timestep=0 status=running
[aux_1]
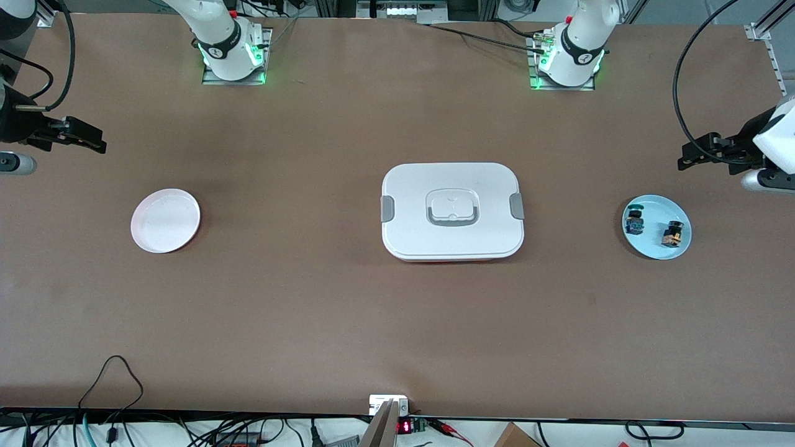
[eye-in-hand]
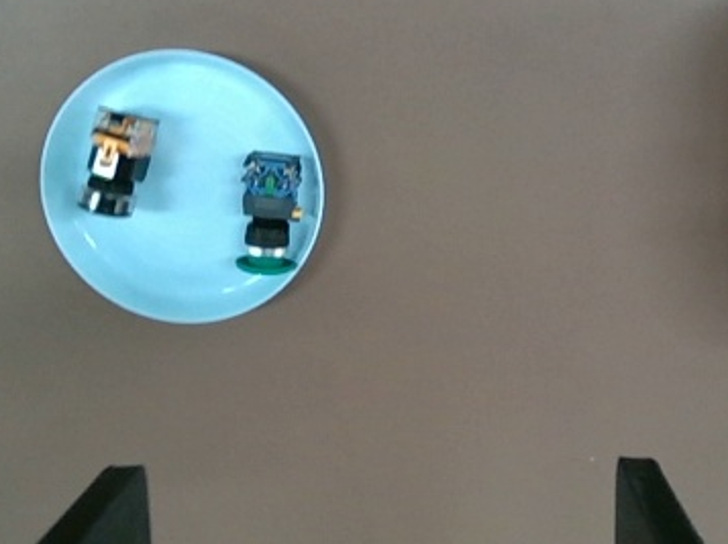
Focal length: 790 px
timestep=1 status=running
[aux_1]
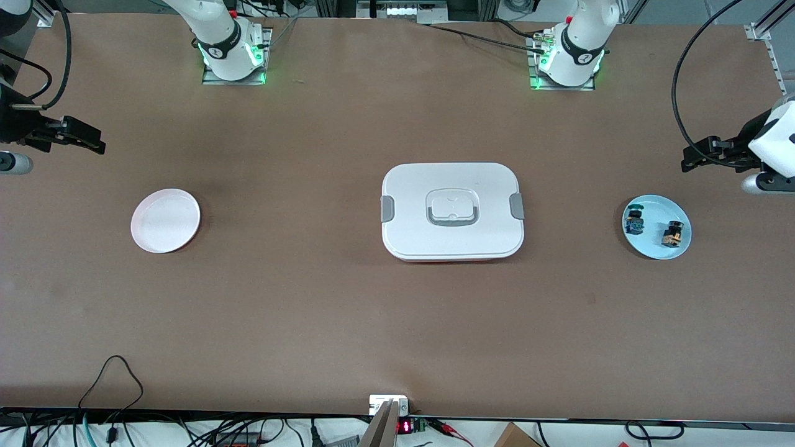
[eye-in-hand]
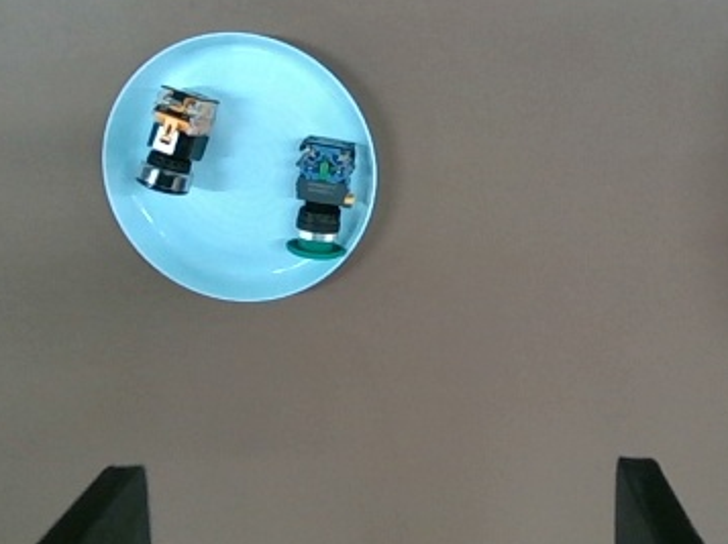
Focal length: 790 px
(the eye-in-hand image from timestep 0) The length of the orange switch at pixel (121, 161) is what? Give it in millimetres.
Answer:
about 63mm
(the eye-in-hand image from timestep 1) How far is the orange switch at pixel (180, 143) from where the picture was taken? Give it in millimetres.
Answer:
about 501mm
